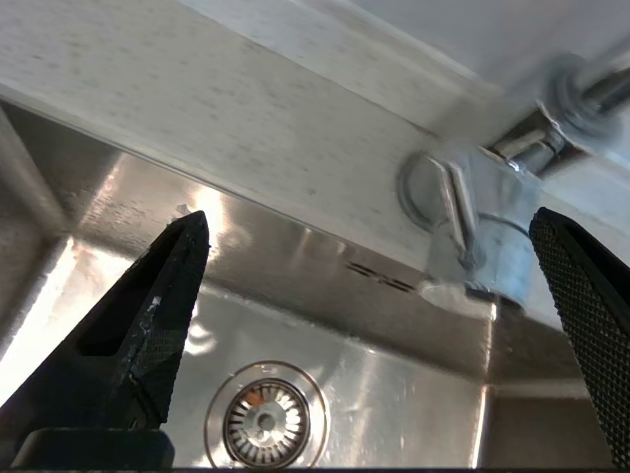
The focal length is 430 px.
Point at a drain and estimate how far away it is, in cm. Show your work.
Pixel: (266, 418)
Opposite edges: (207, 415), (326, 415)
Apparent span = 326 - 207 = 119 px
Actual span ≈ 12.3 cm
Distance = focal length × actual span / apparent span = 430 × 12.3 / 119 = 44.4 cm
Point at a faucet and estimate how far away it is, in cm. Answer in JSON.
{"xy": [467, 184], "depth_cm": 19.9}
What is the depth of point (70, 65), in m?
0.227
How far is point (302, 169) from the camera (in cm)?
26.5
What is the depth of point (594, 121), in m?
0.177
